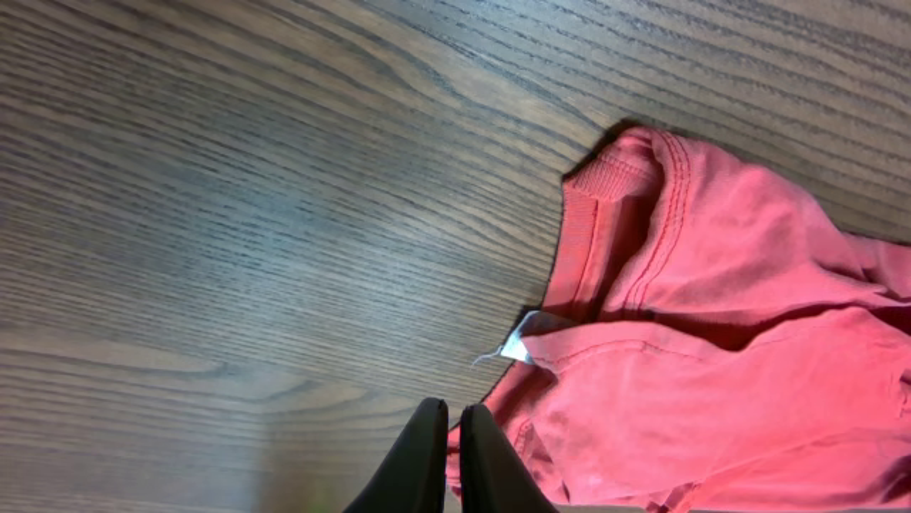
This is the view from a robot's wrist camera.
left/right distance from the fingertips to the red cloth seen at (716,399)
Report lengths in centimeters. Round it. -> right by 15 cm
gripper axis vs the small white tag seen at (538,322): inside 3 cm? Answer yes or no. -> no
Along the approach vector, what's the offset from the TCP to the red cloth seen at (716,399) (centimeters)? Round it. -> 14 cm
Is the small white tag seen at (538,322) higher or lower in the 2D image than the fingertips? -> higher
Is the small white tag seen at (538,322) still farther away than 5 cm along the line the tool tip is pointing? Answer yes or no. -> yes
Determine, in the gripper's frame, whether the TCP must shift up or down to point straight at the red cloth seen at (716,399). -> down
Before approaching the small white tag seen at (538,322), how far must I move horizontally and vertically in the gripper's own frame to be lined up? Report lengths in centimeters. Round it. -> right by 4 cm and down by 5 cm
